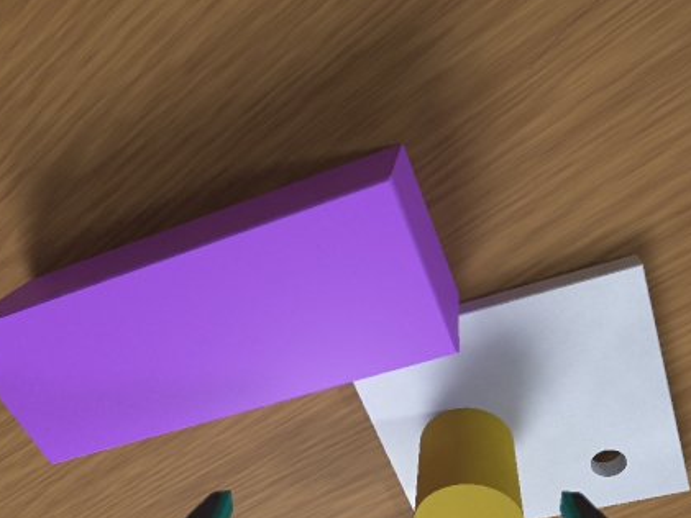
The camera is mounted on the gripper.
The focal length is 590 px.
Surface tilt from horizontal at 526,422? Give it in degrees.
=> 0 degrees
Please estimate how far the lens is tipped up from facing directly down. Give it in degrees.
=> 25 degrees
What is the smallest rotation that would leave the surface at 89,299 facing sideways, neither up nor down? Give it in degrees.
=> 90 degrees
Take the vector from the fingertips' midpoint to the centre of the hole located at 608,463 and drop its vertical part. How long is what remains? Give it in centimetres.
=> 10 centimetres
